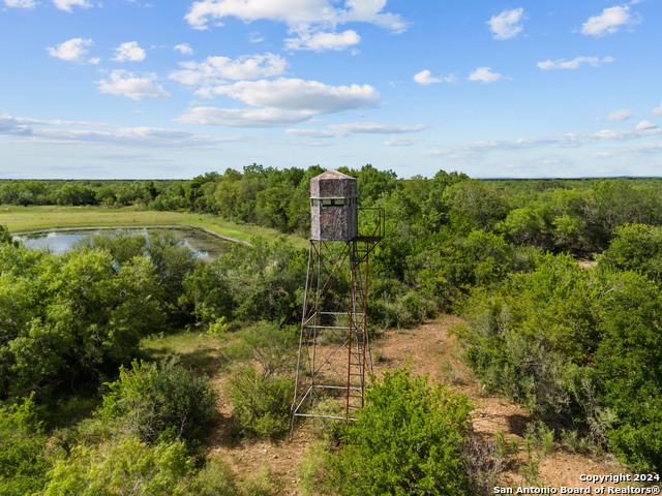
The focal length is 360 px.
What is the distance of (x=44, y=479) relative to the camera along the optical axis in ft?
29.9

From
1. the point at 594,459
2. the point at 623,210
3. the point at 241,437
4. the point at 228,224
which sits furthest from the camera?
the point at 228,224

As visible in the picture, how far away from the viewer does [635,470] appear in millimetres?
9859

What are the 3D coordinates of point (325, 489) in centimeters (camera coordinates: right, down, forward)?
(-16, 693, 1021)

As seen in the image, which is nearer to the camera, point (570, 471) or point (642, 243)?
point (570, 471)

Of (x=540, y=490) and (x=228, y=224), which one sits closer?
(x=540, y=490)

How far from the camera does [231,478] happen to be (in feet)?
35.4

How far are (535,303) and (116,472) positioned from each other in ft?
52.6

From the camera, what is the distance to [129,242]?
26.6 metres

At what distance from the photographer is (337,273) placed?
79.6ft

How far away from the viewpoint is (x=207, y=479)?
32.2 feet

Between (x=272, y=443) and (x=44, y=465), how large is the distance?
6.48 meters

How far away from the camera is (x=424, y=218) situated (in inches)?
1651

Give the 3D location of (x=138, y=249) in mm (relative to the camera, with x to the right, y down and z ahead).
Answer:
(-14448, 116, 26641)

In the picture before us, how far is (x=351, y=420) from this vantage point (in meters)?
12.0

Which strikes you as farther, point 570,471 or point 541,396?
point 541,396

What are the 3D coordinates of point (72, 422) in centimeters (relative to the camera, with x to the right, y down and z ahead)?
(-1015, 685, 1398)

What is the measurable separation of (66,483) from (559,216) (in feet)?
161

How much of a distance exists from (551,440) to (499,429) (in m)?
1.89

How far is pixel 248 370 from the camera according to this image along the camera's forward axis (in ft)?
45.5

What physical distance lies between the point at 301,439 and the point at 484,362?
26.8 ft

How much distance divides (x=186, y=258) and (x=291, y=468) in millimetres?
20103

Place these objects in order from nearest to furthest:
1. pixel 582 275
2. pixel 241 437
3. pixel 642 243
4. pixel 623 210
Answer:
pixel 241 437, pixel 582 275, pixel 642 243, pixel 623 210
